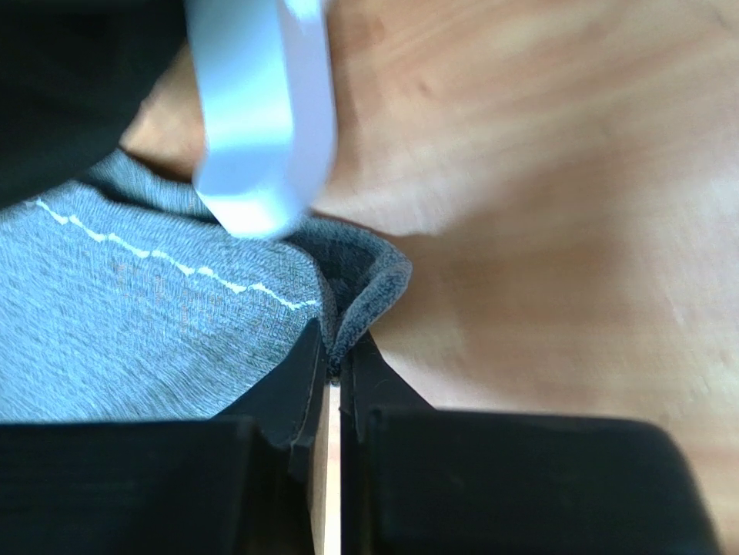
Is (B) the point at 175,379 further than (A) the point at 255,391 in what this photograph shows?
Yes

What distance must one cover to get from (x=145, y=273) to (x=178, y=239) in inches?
1.04

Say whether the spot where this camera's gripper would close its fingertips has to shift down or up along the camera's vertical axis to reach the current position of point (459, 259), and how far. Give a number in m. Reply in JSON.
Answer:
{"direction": "up", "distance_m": 0.021}

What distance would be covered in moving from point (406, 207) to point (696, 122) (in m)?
0.06

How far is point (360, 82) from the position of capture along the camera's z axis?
0.417 feet

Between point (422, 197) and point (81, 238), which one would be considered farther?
point (81, 238)

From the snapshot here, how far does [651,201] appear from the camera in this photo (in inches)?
4.31

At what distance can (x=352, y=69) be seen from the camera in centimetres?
12.7

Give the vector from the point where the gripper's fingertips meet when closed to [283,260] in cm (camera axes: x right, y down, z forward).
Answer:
(-1.5, -2.2, 0.2)

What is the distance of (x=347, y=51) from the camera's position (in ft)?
0.41

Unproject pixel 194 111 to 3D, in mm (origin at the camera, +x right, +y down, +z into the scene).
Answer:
(-55, -52, 152)

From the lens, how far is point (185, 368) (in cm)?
19.0

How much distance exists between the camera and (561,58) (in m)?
0.11

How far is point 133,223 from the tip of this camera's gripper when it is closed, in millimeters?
88

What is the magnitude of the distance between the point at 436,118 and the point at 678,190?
5.4cm

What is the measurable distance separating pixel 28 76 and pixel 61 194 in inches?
4.57

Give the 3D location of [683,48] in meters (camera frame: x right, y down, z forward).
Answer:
(0.060, -0.044, 0.099)

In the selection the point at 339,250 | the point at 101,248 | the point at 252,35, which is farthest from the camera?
the point at 101,248

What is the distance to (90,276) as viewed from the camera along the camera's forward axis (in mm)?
201

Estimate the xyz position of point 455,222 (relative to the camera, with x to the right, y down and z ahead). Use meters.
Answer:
(0.022, -0.014, 0.129)

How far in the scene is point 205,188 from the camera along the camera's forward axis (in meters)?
0.12

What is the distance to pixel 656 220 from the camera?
110 mm

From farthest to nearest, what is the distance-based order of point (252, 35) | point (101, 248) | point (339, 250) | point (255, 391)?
point (101, 248)
point (339, 250)
point (252, 35)
point (255, 391)

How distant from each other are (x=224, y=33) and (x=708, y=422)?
0.15 meters

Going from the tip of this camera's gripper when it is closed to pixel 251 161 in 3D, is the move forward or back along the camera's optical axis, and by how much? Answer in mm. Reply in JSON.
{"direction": "back", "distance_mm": 30}

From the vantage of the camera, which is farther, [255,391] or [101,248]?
[101,248]

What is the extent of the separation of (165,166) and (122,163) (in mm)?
18
